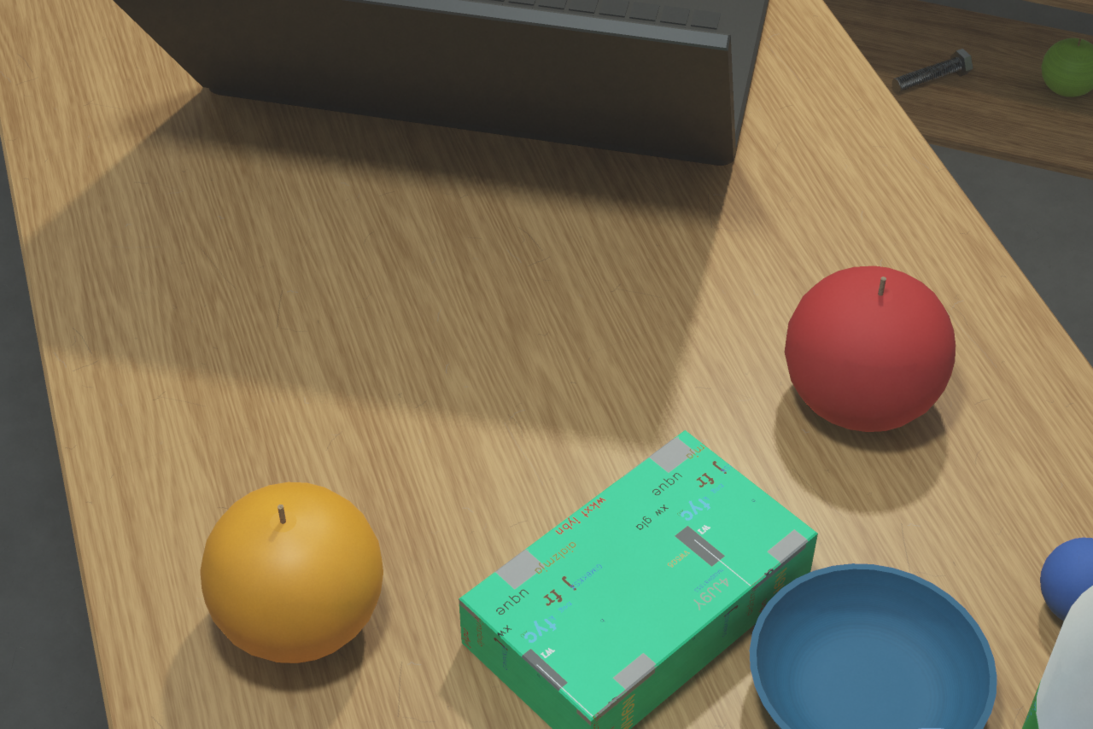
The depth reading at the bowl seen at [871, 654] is 30.1 in.
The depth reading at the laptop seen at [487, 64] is 34.6 in.
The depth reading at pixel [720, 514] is 30.6 in.
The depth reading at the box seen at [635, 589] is 29.5 in.
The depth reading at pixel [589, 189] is 38.5 in.
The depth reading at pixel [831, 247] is 37.2 in.
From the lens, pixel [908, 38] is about 95.2 in away.
